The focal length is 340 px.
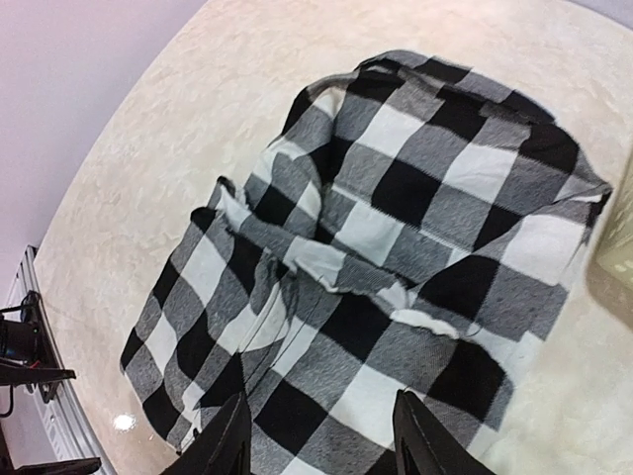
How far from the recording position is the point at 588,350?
15.9cm

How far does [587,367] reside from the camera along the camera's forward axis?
157mm

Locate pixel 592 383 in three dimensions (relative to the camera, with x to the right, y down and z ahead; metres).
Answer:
(0.176, 0.094, 0.152)

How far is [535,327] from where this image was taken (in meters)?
0.166

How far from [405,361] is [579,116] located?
8.97 inches

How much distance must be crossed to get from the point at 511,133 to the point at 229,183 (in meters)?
0.217

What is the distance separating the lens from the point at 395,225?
22.9cm

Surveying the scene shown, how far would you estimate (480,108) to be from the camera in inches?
8.73

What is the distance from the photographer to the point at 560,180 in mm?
172

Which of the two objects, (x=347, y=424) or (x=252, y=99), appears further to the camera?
(x=252, y=99)

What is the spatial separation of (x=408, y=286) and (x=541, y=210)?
9.8cm

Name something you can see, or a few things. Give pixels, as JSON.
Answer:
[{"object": "basket", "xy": [617, 237]}]

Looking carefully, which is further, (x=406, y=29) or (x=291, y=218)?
(x=406, y=29)

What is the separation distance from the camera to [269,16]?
376 millimetres

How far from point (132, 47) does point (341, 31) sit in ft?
1.268

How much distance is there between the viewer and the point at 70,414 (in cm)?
32.6

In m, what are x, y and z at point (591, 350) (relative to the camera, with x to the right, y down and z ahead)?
(0.176, 0.073, 0.158)

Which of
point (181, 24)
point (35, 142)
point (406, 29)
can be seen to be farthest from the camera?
point (181, 24)
